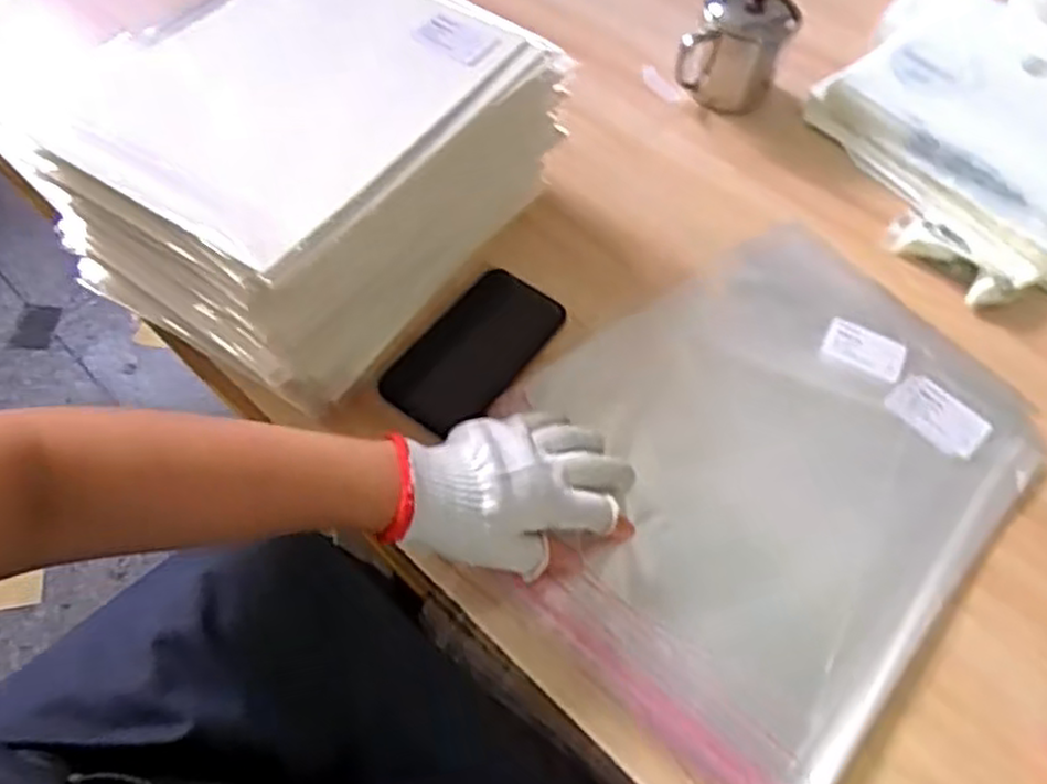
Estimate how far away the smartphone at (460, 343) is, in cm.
65.1
